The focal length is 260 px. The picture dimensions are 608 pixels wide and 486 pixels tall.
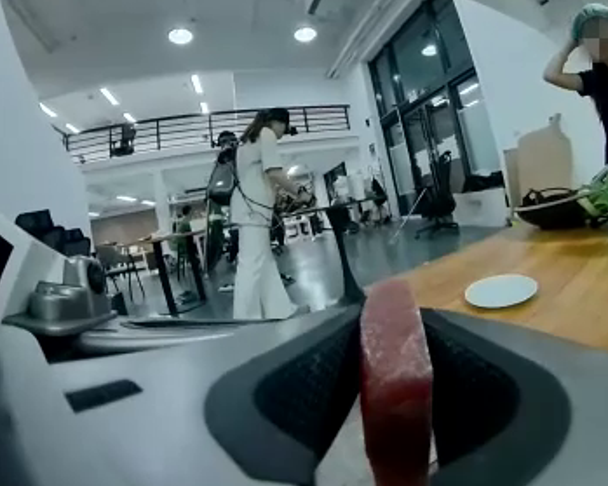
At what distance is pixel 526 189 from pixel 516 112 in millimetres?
1040

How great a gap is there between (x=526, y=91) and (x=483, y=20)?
4.098 ft

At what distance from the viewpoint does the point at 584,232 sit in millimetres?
526

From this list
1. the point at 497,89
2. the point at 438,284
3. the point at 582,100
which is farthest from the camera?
the point at 497,89

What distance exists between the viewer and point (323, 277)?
3120mm

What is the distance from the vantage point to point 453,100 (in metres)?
3.42

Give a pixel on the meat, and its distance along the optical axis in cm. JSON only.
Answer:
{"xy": [394, 392], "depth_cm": 7.7}

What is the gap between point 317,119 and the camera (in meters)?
5.93

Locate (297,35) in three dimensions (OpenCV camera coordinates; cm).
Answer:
(-43.6, -442.6, 479.7)

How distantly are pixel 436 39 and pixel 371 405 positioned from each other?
5.17 metres

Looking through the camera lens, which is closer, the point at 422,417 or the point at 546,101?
the point at 422,417

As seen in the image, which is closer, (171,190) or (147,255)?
(147,255)

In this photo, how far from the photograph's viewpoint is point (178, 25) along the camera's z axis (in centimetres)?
416.4

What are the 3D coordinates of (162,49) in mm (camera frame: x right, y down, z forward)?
(-3294, -3798, 4707)

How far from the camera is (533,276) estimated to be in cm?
45.7

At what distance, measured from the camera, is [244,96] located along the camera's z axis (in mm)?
5688

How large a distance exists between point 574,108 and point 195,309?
4640 millimetres

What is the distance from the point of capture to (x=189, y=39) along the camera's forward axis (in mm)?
4561
